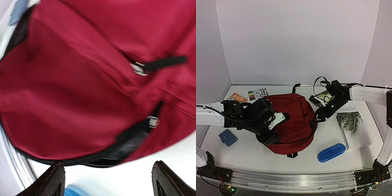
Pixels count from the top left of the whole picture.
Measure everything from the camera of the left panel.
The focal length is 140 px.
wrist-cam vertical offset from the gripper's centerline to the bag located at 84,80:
23 mm up
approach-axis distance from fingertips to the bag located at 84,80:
120 mm
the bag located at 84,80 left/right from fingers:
37 mm to the left
